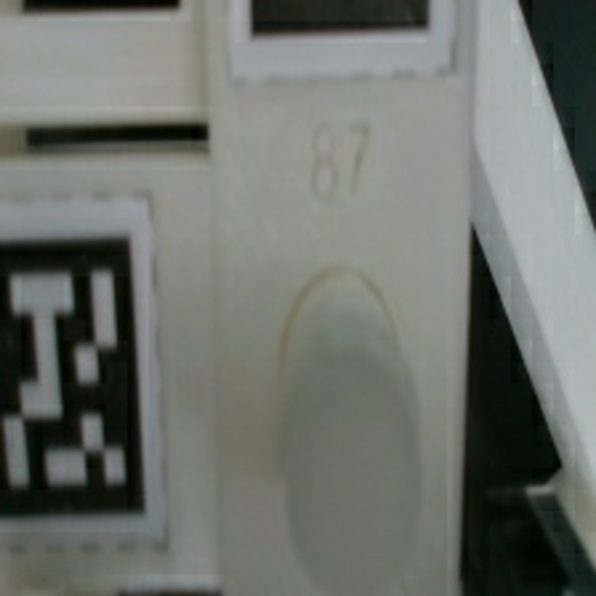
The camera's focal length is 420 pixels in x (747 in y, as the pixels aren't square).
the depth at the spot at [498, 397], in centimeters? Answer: 16.0 centimeters
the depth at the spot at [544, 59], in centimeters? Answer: 14.0 centimeters
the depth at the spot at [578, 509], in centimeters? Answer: 15.0 centimeters
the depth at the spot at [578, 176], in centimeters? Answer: 14.6 centimeters
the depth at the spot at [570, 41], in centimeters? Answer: 14.0 centimeters
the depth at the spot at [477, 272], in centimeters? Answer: 15.4 centimeters
